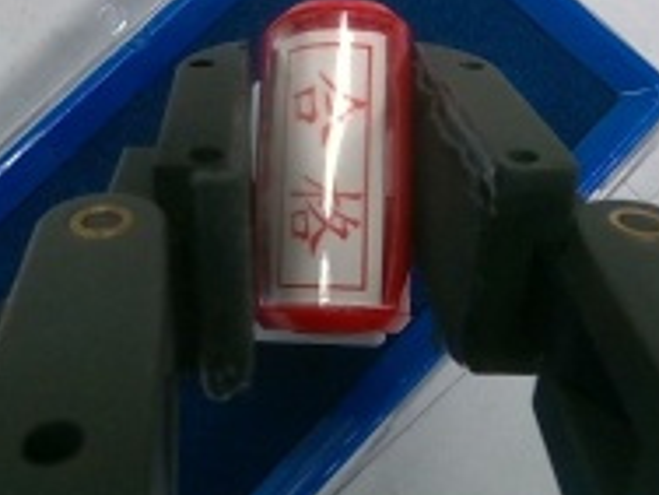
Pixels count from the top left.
Q1. How far back from the lens is the spot at pixel (89,5)?
A1. Approximately 0.157 m

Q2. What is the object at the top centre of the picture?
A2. It is a rounded, stamp-like item with a pale label bearing Chinese characters.

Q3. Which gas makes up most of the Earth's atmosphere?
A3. Nitrogen makes up most of the Earth's atmosphere.

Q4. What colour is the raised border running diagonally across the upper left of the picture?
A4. The raised border is blue.

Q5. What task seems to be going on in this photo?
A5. A gripper seems to be picking up or putting down a small item with its two fingers.

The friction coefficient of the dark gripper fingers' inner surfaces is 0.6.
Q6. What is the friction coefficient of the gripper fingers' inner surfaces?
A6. It is 0.6.

Q7. What's the camera's distance to the red stamp at (331,173)?
A7. Approximately 0.103 m

